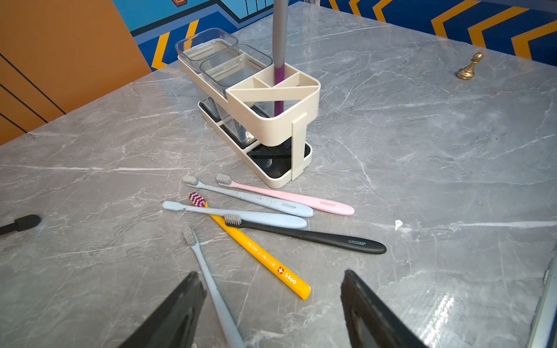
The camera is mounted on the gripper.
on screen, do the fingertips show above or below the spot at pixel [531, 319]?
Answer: above
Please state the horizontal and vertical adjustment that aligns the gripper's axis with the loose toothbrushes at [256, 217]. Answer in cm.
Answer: 2.0 to the left, then 6.8 down
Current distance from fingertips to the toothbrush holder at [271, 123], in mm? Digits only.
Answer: 128
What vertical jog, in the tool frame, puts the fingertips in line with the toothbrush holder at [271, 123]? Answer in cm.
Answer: 4.2 up
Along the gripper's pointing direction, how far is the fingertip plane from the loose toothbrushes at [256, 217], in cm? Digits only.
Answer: 12.8
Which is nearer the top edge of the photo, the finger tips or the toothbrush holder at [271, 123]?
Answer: the toothbrush holder at [271, 123]
